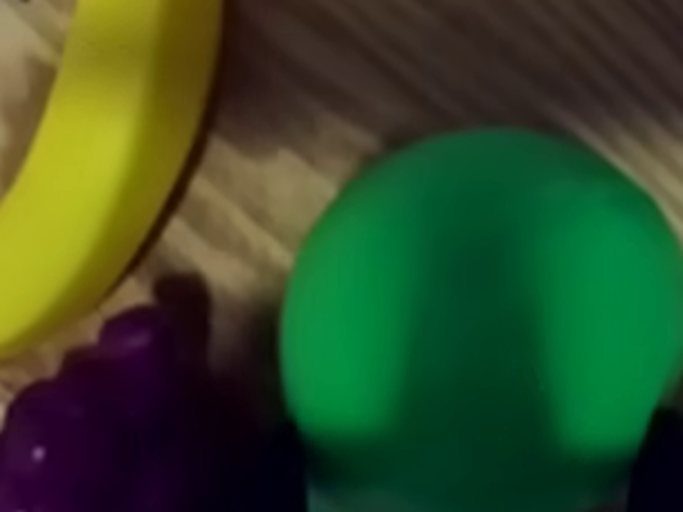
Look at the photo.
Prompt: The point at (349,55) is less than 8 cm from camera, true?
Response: No

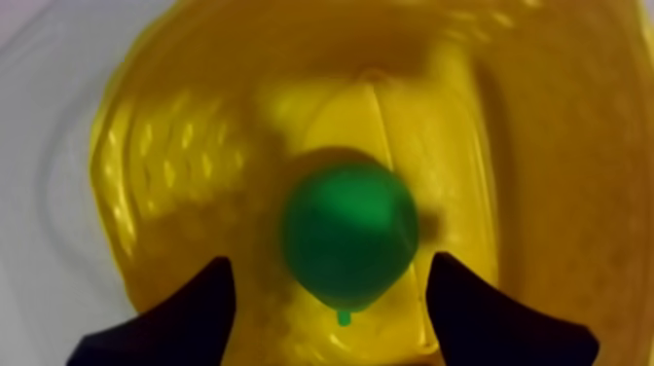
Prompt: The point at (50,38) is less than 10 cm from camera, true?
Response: No

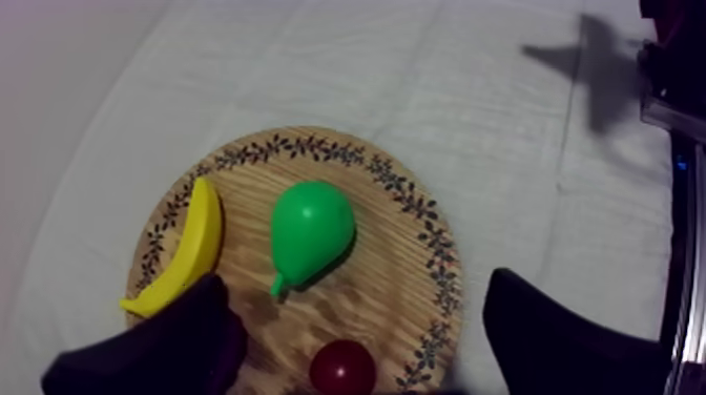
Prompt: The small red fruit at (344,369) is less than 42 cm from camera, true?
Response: Yes

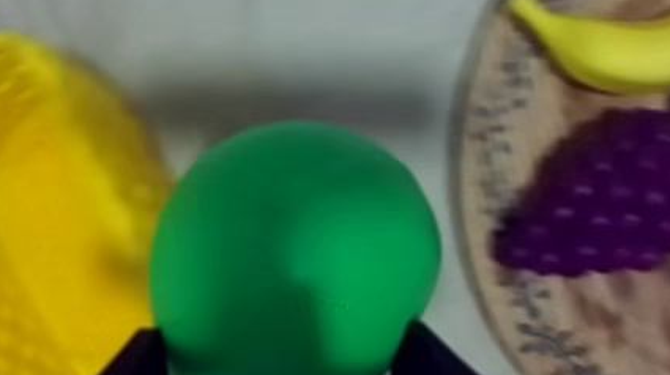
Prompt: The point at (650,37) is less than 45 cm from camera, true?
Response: Yes

